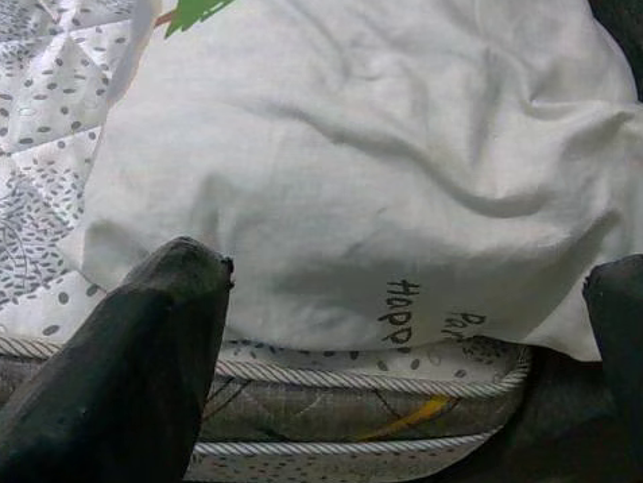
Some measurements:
(1) If I drew a straight line from the surface at (51, 262) to the surface at (348, 347), how long would it be in m? Digits only.
Solution: 0.194
(2) At what distance from the camera does the surface at (192, 99) appear in m? Digits only.
Solution: 0.304
(3) Would you say the surface at (51, 262) lies more than 0.6 m from where the camera is?
Solution: No
(4) Camera-to-surface at (626, 46) range in m? Digits only.
Solution: 0.351
(5) Which would the camera see as farther away: the surface at (348, 347) or the surface at (260, 145)?
Solution: surface at (348, 347)
(6) what depth is the surface at (278, 181) at
Report lengths in m. Digits only.
Solution: 0.282
